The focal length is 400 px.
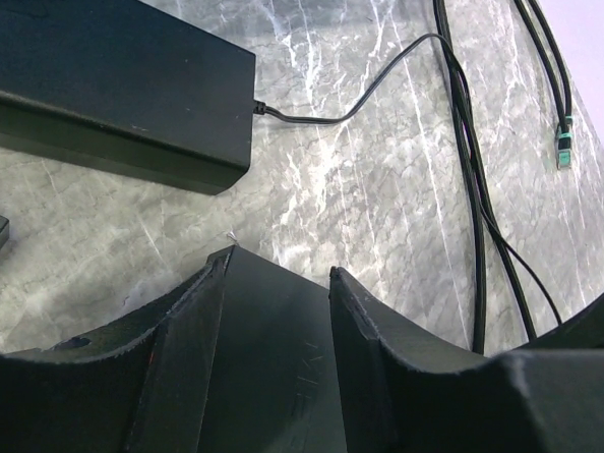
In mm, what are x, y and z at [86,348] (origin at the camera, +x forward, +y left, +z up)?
(70, 39, -22)

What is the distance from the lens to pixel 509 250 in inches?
13.32

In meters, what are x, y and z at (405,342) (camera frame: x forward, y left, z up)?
(0.080, -0.021, -0.023)

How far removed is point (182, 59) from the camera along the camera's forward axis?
0.151 meters

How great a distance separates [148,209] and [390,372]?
13.3cm

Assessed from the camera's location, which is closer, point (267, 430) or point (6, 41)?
point (6, 41)

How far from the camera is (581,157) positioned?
504 millimetres

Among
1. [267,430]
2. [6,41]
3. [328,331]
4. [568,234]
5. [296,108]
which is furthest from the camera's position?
[568,234]

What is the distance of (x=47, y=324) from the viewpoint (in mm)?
135

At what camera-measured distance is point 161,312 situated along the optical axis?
9.5cm

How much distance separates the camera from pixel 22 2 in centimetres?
12.1

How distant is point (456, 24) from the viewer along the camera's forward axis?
381mm

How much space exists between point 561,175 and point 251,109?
423 millimetres

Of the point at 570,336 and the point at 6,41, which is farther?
the point at 570,336

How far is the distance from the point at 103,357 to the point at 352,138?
0.217 metres

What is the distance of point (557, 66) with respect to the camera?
53.2 centimetres

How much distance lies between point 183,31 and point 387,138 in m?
0.162

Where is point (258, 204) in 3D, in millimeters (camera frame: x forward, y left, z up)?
(200, 22, 11)

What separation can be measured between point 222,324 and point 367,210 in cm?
13.0

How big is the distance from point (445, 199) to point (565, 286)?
0.191m

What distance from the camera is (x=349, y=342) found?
10.3 centimetres

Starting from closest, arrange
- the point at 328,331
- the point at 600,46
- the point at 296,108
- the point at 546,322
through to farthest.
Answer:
the point at 328,331, the point at 296,108, the point at 546,322, the point at 600,46

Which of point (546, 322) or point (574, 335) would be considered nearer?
point (574, 335)
